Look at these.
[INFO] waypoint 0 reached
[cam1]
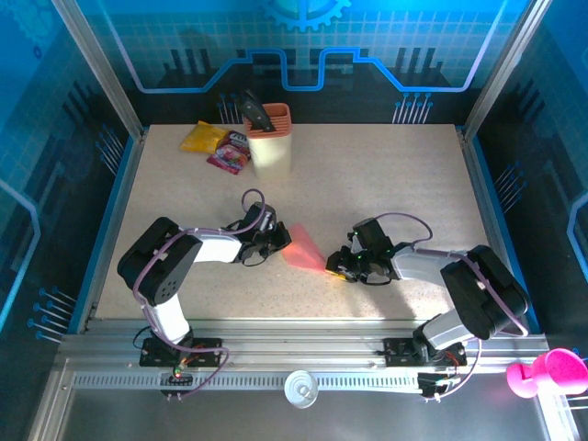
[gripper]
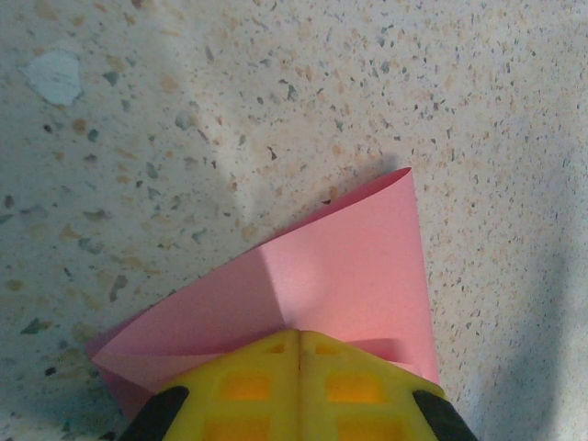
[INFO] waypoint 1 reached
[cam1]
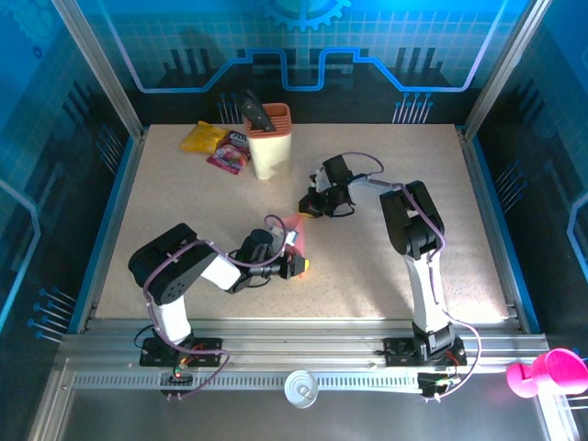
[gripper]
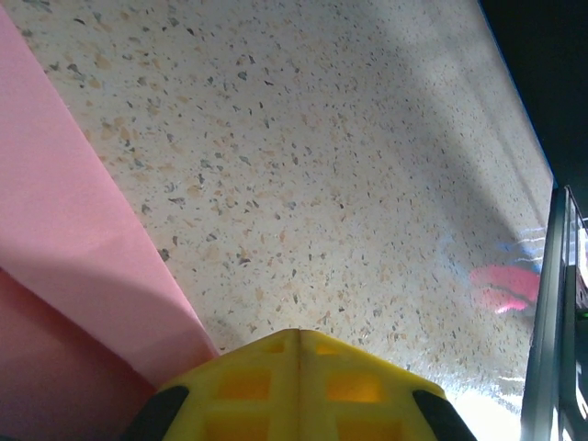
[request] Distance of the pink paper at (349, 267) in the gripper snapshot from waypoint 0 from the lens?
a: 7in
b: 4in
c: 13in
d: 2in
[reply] b: 4in
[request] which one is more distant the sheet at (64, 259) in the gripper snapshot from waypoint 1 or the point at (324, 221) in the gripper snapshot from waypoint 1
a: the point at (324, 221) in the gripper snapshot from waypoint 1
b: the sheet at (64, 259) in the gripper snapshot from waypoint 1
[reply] a: the point at (324, 221) in the gripper snapshot from waypoint 1
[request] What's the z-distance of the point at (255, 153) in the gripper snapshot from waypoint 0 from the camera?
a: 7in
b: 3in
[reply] b: 3in
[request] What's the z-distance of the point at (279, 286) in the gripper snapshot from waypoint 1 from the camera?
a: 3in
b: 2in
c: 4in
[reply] c: 4in
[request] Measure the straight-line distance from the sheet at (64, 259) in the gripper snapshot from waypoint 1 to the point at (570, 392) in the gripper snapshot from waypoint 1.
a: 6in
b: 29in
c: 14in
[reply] c: 14in
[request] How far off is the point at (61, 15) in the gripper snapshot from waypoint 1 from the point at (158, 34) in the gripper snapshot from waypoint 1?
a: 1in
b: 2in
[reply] a: 1in
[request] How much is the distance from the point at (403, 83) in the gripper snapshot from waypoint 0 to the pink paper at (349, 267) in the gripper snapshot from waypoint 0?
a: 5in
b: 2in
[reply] b: 2in
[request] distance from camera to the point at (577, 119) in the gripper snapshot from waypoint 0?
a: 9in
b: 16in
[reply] a: 9in
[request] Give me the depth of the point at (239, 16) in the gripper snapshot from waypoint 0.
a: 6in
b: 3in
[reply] b: 3in
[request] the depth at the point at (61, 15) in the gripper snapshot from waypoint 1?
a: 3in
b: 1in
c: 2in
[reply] a: 3in
